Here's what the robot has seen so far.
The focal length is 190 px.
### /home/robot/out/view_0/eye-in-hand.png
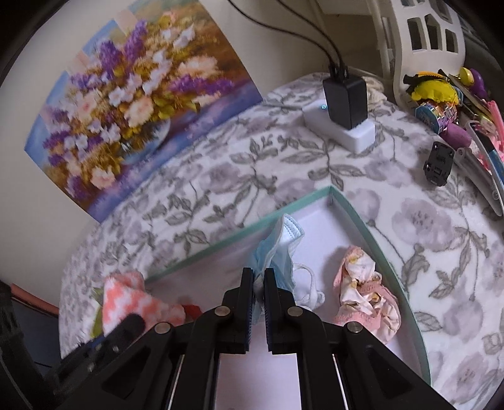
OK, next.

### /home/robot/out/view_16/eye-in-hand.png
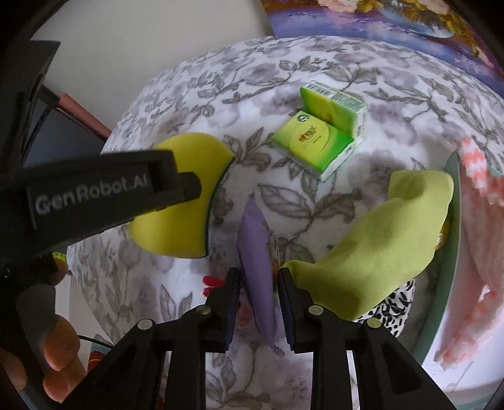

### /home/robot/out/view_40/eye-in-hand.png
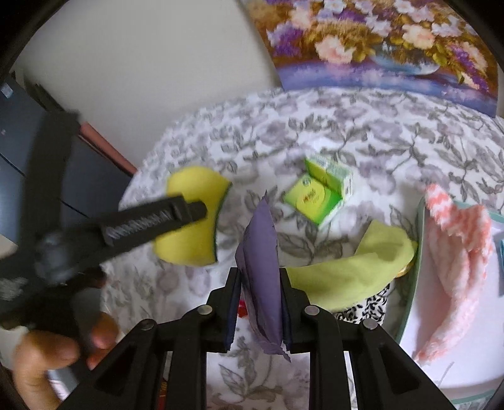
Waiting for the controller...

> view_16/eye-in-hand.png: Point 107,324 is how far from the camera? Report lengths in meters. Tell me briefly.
That's 0.227 m.
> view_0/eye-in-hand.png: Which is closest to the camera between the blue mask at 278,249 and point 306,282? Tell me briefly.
Pretty sure it's the blue mask at 278,249.
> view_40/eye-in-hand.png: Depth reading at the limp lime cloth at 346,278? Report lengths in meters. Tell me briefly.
Looks like 0.142 m.
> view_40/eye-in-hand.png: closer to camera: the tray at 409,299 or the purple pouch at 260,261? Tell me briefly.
The purple pouch is the nearer one.
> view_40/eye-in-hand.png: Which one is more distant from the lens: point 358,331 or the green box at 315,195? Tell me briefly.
The green box at 315,195 is the more distant one.
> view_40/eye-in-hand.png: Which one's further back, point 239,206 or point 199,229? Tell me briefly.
Farther: point 239,206
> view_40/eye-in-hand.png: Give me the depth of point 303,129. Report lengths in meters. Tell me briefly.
Estimated at 0.323 m.
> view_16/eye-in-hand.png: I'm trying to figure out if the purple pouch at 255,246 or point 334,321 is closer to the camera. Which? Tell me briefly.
Looks like point 334,321.
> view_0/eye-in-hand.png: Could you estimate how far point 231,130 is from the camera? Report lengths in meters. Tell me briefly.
Close to 0.368 m.
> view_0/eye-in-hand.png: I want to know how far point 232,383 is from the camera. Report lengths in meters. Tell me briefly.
0.152 m.
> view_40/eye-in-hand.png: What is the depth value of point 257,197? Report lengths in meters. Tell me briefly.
Estimated at 0.299 m.
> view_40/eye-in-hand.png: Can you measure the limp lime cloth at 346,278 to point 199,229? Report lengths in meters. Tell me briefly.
0.134 m or so.
